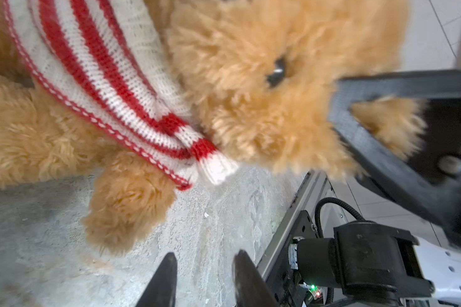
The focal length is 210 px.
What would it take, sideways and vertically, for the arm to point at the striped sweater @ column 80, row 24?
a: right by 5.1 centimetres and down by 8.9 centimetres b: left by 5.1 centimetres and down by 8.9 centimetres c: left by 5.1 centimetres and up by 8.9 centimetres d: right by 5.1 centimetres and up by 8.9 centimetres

c

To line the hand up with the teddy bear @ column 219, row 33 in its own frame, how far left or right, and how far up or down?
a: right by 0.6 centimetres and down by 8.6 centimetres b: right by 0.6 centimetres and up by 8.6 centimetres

b

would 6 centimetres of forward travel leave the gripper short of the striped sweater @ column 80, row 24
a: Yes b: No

b

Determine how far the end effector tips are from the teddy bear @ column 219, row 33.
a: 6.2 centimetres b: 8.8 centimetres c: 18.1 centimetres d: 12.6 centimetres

b

